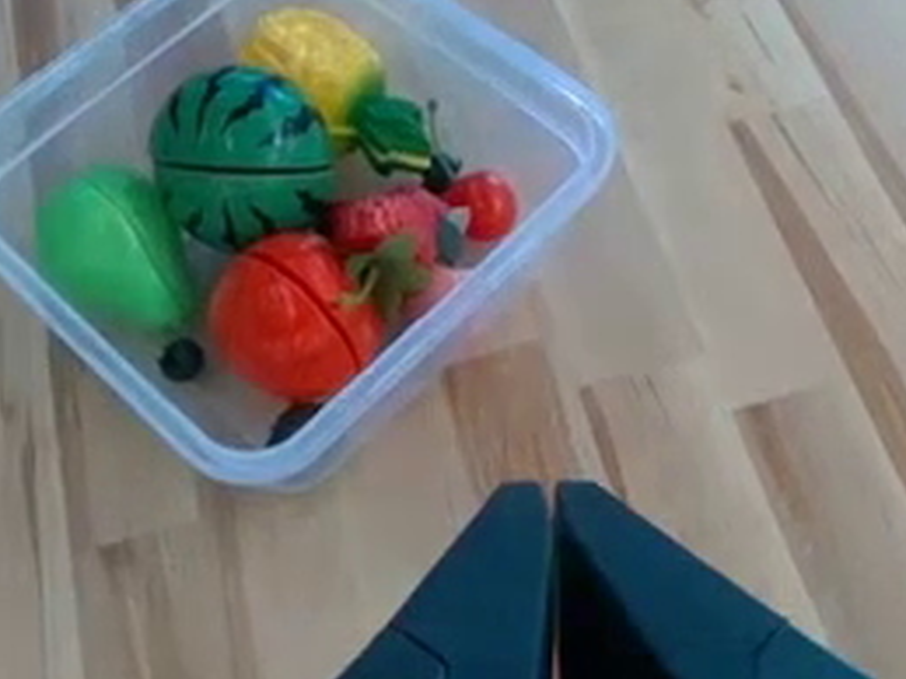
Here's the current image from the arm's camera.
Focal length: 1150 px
When the red tomato located at 285,313 is spotted after the green pear-like fruit located at 113,246 during a straight side-to-side glance across the photo, toward which side, right or left, is the glance moving?
Answer:
right
Measuring x from the photo's centre, increasing to the left, is the red tomato located at 285,313's horizontal error positive or negative?
Answer:
positive
